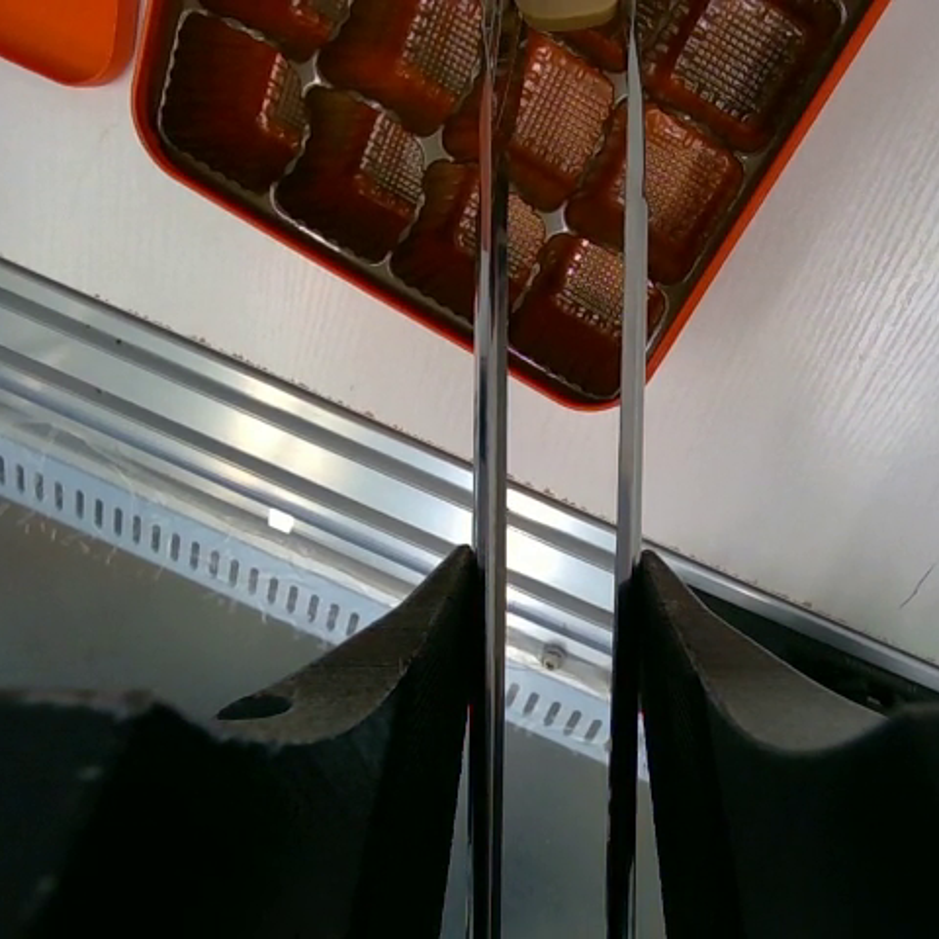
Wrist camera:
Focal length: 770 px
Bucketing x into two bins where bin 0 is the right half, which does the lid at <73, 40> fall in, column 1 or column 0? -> column 1
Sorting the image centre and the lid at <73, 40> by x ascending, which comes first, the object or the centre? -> the object
